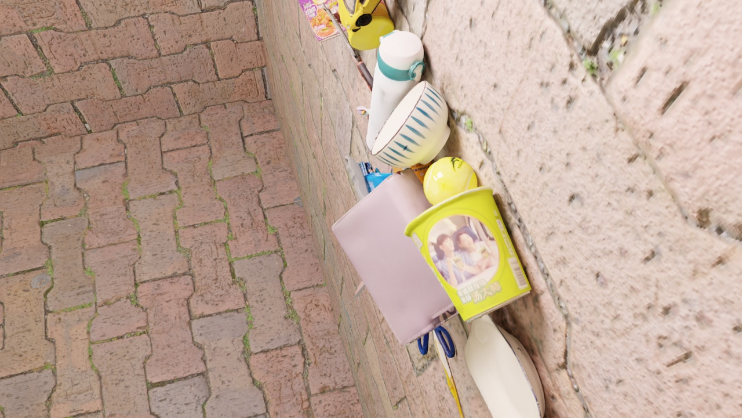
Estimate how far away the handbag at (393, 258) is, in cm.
72.1
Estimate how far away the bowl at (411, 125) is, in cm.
68.7
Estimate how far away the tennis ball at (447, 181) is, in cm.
64.5
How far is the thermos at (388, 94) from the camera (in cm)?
78.6
